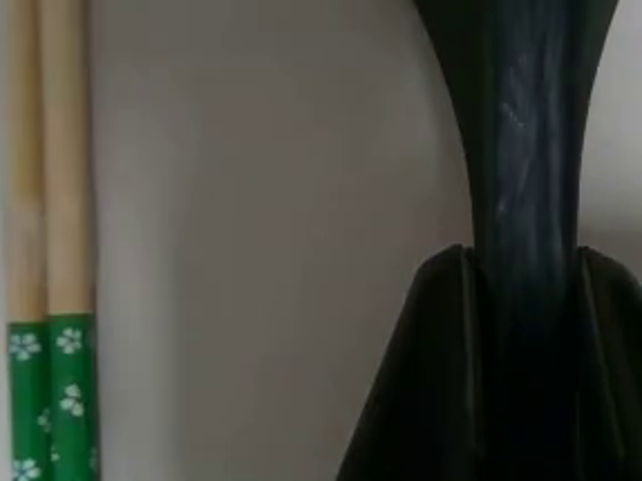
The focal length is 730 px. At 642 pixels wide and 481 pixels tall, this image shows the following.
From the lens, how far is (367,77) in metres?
0.160

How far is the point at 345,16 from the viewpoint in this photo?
0.161m

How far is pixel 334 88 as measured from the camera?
16.2 centimetres

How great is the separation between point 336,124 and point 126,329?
0.066 meters

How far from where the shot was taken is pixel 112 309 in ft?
0.575

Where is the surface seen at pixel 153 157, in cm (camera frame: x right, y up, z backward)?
(-3.6, 1.8, -17.3)

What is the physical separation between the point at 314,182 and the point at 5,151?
0.224 ft

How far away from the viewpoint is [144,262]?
174mm

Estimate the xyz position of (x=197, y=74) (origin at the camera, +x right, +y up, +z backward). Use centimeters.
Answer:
(-2.5, 3.6, -17.0)

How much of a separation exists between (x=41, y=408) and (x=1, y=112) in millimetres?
65

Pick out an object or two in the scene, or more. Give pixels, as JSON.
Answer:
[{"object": "spoon", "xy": [520, 43]}]

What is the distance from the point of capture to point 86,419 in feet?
0.559

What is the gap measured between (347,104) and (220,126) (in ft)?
0.095

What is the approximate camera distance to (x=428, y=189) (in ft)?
0.524

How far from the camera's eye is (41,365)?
17.2 centimetres
